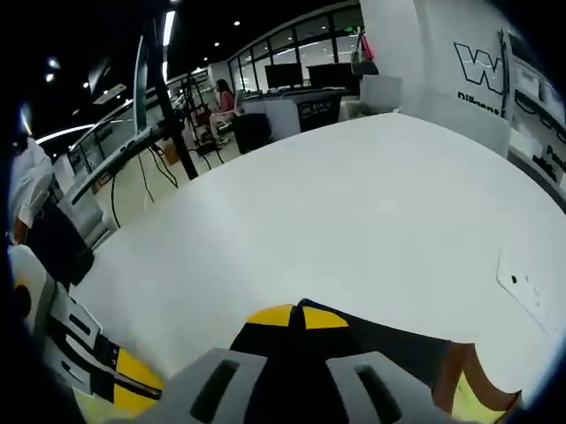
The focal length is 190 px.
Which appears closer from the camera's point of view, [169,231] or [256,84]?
[169,231]

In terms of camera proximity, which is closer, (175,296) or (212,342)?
(212,342)

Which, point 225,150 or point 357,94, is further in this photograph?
point 225,150

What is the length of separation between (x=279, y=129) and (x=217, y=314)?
6.832 ft

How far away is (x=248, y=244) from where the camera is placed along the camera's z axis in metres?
0.178

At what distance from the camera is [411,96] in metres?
1.362

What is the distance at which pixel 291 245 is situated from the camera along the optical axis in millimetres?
170

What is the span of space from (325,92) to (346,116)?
13.28 inches

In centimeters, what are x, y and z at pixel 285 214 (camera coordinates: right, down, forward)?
(-0.9, -0.8, 20.3)

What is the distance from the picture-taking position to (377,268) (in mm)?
138

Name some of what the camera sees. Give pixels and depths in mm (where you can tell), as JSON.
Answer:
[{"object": "seated person", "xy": [225, 97]}, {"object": "brown collar", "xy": [453, 371]}, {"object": "dark cloth", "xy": [389, 340], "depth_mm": 92}]

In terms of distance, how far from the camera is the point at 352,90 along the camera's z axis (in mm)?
1642

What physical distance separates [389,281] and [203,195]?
10.55 inches

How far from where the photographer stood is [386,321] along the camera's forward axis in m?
0.105

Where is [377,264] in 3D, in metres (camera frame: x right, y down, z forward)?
(0.069, 0.036, 0.141)

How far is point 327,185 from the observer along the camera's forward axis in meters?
0.234

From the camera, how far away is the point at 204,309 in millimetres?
129

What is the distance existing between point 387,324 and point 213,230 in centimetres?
19.3
